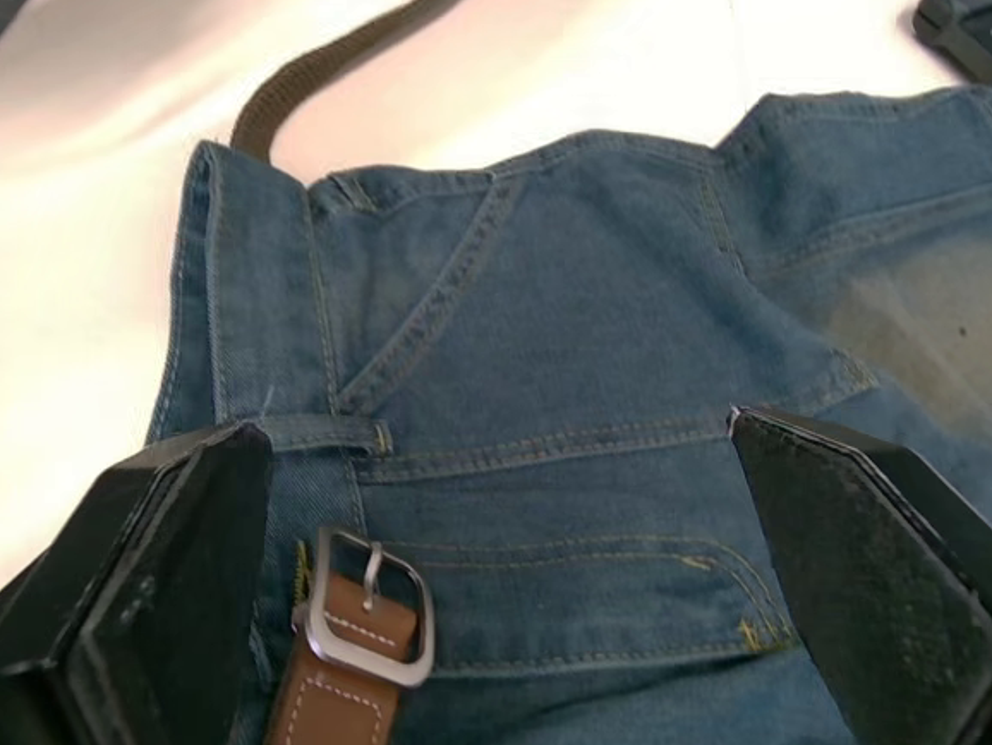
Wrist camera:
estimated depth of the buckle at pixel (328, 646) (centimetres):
15.7
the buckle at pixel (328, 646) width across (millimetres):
34
